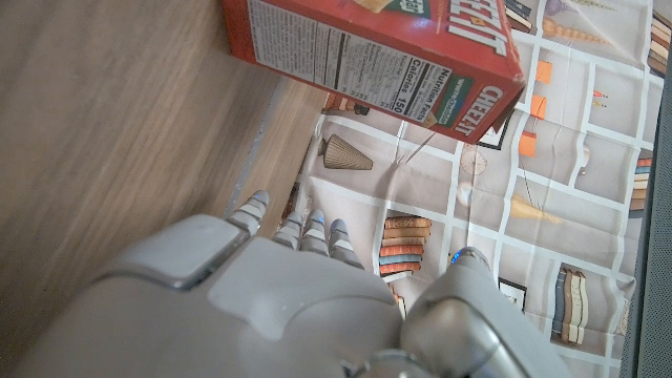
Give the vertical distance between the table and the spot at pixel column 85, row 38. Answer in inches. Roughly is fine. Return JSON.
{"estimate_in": 0}
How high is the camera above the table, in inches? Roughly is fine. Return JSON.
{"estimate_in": 4}
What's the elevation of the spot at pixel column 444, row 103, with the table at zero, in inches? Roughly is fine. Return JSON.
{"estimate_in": 6}
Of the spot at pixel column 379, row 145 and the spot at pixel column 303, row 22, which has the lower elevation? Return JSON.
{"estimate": "spot at pixel column 303, row 22"}
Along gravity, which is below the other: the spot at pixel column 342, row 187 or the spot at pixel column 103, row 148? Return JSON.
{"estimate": "spot at pixel column 103, row 148"}
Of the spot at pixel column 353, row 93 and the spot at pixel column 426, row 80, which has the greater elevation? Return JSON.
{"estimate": "spot at pixel column 426, row 80"}
